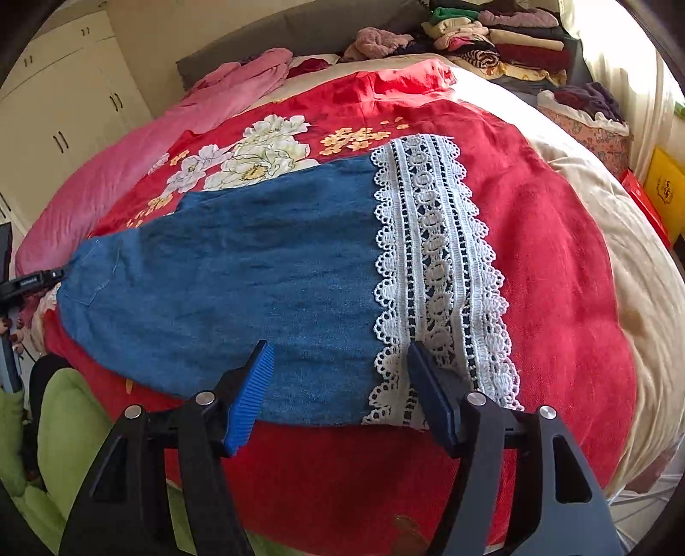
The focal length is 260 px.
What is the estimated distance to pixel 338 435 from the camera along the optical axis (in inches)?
4.38

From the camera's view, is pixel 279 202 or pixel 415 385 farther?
pixel 279 202

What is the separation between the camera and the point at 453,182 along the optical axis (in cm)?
16.4

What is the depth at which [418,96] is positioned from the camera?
35.4cm

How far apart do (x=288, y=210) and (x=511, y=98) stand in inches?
21.74

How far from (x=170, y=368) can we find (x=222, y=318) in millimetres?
54

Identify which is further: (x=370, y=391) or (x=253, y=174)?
(x=253, y=174)

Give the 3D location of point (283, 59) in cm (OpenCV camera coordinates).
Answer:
(-36.7, -143.4, 121.6)

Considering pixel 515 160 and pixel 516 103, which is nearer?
pixel 515 160

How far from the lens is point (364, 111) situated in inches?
14.15

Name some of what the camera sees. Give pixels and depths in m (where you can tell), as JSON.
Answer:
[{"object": "denim pants", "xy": [240, 274], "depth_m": 0.180}, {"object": "pink blanket", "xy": [129, 150]}, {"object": "red floral blanket", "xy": [552, 240], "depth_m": 0.128}, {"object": "white lace hem", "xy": [437, 265]}, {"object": "bed", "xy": [642, 274]}]

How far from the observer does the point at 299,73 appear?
127.7 centimetres

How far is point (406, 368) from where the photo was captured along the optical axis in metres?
0.112

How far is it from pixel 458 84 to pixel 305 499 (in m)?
0.689

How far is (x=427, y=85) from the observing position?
36.7 centimetres

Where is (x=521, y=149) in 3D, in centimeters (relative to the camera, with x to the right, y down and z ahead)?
(19.9, -14.4, 21.0)

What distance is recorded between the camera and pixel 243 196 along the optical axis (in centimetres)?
20.9

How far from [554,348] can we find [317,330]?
0.416 ft
